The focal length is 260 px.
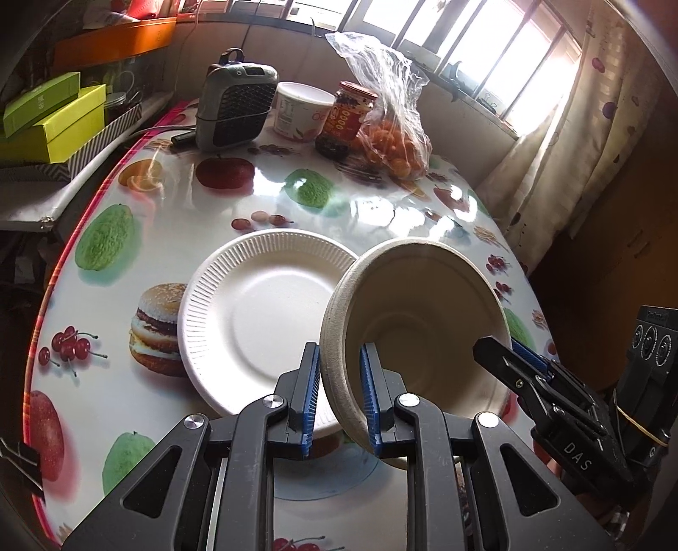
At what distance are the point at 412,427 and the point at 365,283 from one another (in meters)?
0.084

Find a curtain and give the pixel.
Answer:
(551, 170)

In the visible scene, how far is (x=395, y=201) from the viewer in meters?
0.408

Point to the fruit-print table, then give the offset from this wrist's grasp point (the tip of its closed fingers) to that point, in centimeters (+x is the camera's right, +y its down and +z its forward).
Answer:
(170, 237), offset (-16.9, -8.2, 9.1)

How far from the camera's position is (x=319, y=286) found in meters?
0.230

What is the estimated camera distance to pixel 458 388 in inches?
6.19

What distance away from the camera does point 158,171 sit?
0.260m

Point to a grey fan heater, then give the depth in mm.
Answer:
(237, 106), 268 mm

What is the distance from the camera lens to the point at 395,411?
76 mm

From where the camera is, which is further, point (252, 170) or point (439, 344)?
point (252, 170)

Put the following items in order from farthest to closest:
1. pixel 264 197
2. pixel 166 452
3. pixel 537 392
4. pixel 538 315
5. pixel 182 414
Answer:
pixel 538 315, pixel 264 197, pixel 182 414, pixel 537 392, pixel 166 452

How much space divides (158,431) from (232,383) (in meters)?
0.074

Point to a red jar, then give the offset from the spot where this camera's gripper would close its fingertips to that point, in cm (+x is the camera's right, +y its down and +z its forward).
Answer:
[352,115], offset (2.4, -30.3, 21.9)

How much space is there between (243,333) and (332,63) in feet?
2.093

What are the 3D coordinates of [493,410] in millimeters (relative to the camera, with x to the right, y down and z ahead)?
(98, 79, 129)

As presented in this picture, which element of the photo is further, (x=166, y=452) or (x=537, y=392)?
(x=537, y=392)

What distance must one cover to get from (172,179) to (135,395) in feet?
0.837

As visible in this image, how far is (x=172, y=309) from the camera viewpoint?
18.9 centimetres

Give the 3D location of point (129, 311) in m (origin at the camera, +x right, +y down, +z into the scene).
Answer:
(-0.177, 0.023, 0.169)

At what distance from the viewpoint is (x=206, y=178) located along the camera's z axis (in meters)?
0.284

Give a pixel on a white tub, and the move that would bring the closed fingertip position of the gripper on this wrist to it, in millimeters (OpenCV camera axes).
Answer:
[303,110], offset (-56, -325, 233)

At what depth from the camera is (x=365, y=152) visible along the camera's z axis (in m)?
0.437
